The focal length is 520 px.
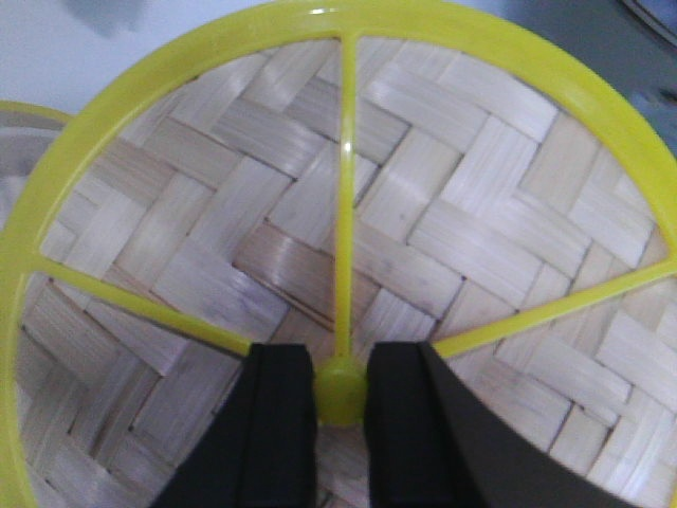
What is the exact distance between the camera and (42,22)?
1.384 feet

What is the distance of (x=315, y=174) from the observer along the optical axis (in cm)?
13.8

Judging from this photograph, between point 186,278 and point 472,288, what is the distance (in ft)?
0.240

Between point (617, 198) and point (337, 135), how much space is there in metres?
0.081

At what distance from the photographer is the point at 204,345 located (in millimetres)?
128

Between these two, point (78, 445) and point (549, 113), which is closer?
point (78, 445)

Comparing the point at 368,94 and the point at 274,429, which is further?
the point at 368,94

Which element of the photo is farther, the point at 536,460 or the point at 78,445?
the point at 78,445

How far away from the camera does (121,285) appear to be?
136mm

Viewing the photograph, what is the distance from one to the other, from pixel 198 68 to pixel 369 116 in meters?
0.051

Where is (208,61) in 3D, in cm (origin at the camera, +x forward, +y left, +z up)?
(14.8, 3.6, 5.1)

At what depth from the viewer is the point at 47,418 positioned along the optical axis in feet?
0.435

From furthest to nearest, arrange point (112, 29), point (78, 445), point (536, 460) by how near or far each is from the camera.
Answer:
1. point (112, 29)
2. point (78, 445)
3. point (536, 460)

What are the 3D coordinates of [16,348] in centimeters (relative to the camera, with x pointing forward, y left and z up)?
(13.8, 8.4, -2.8)

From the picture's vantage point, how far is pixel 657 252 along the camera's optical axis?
0.145 metres

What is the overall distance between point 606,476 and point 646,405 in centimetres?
2.2

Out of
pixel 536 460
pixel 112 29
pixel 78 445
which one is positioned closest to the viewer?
pixel 536 460

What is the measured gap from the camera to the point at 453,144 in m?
0.143

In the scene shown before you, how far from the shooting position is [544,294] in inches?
5.34

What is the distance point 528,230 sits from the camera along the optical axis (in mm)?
140

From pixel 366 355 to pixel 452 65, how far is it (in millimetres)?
86

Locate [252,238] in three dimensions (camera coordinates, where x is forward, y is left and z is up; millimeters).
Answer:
(133, 21, 1)

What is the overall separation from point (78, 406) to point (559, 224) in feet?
0.437
